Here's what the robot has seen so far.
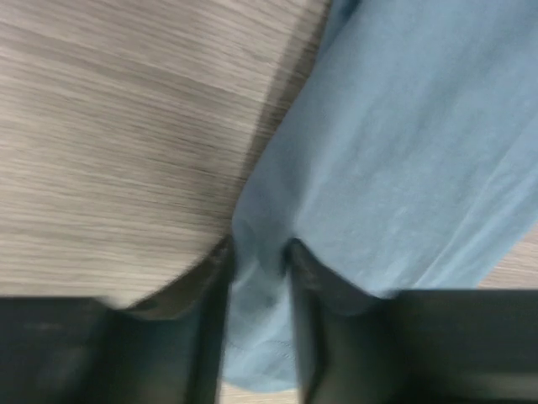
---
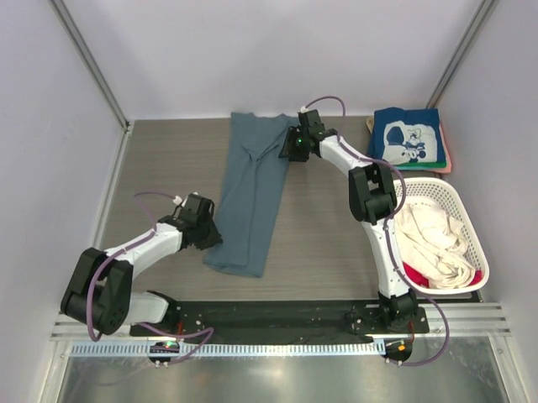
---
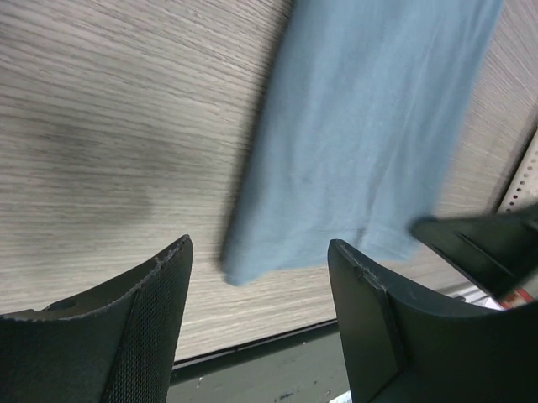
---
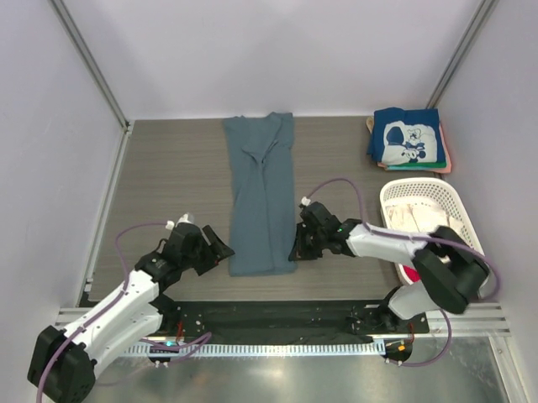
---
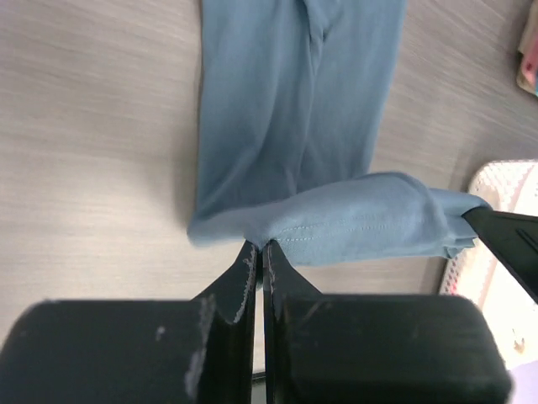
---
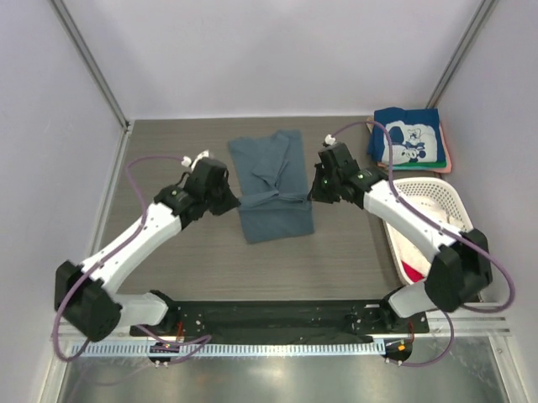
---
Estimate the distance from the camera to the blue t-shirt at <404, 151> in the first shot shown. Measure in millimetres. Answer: 150 millimeters
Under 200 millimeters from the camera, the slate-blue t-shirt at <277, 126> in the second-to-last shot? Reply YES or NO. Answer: NO
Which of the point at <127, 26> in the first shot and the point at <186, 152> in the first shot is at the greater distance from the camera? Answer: the point at <186, 152> in the first shot
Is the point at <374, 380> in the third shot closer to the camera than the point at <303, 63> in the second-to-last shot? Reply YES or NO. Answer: YES
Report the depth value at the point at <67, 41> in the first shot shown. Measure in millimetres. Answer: 100 millimeters
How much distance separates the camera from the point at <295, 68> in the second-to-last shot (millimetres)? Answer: 315 millimeters
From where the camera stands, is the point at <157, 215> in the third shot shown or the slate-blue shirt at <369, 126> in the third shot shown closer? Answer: the point at <157, 215> in the third shot shown
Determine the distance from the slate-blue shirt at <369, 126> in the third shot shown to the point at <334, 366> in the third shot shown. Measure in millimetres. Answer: 260 millimeters
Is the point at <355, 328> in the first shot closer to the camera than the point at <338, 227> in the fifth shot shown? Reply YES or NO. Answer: YES
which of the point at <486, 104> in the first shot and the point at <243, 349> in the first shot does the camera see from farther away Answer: the point at <243, 349> in the first shot
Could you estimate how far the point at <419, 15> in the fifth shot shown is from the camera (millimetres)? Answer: 375 millimeters
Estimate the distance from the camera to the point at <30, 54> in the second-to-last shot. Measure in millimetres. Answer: 218 millimeters
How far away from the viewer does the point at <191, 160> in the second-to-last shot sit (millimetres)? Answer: 290 millimeters
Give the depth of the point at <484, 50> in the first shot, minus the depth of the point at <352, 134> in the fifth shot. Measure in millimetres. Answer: -229 millimeters
